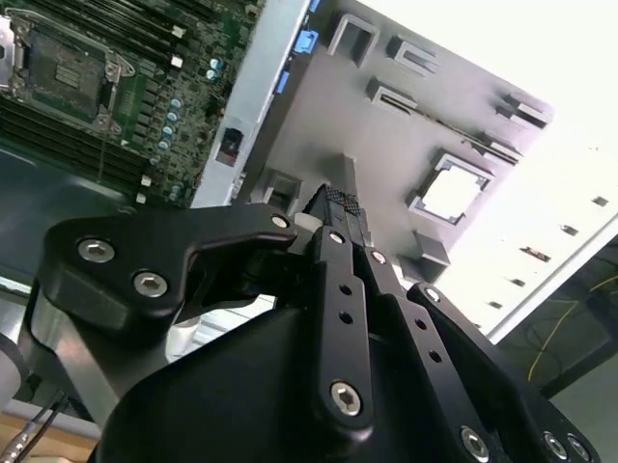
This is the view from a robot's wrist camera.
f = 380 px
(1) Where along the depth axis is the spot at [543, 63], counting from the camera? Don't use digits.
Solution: Thirty-two centimetres.
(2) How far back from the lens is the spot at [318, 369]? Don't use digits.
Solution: Seven centimetres.
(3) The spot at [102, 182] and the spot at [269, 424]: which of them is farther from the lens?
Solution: The spot at [102, 182].
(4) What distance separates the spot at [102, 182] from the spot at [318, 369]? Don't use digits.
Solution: Thirty-seven centimetres.
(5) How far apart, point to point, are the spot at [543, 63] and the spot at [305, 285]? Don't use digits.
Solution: Thirty-three centimetres.
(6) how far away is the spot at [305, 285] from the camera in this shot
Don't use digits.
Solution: Ten centimetres.
